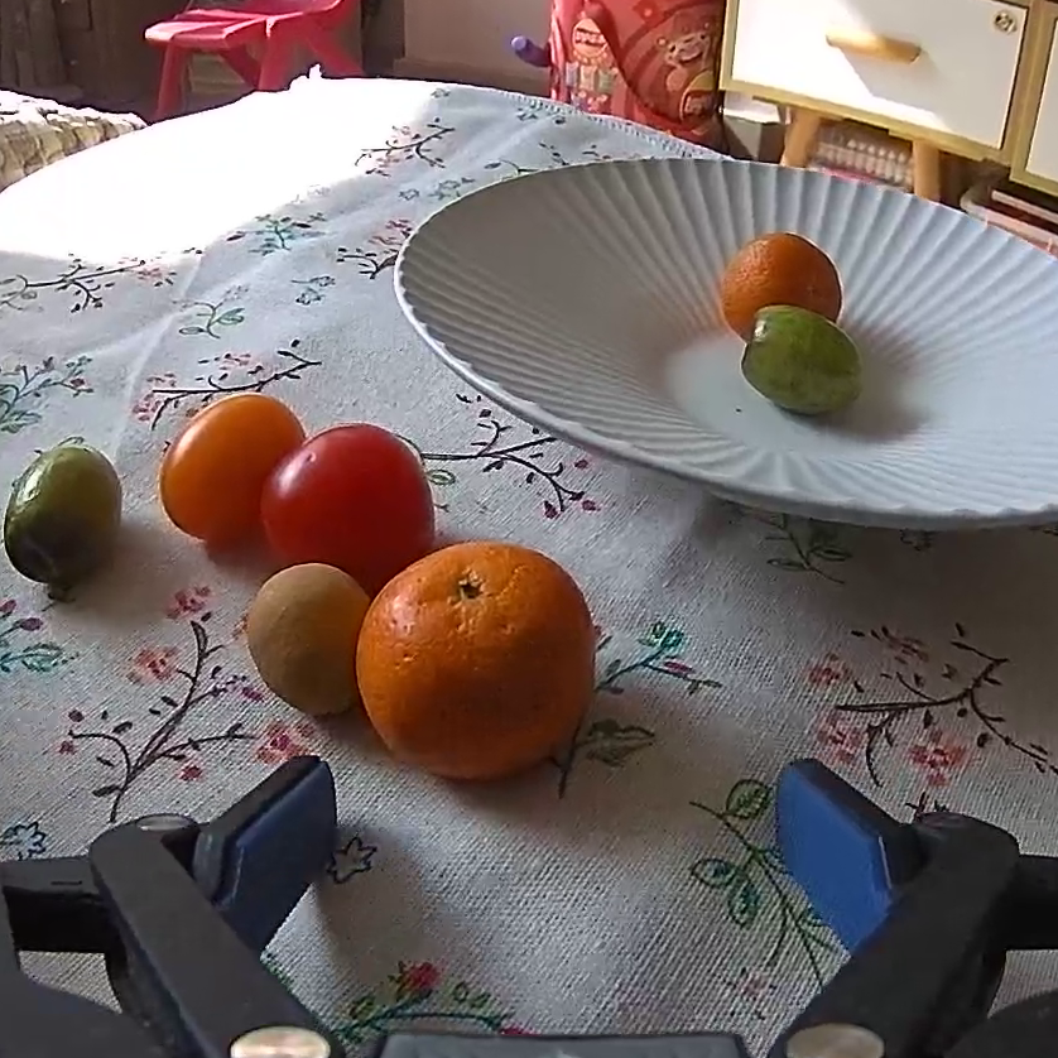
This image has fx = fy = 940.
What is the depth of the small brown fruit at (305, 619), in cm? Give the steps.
True span ≈ 2.7 cm
Opposite edges: (295, 707), (313, 564)
Span in pixels = √((313 - 295)² + (707 - 564)²) = 144 px
Distance = focal length · true span / span in pixels = 940 · 2.7 / 144 = 17.6 cm
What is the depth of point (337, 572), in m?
0.178
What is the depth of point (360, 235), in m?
0.348
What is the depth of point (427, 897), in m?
0.146
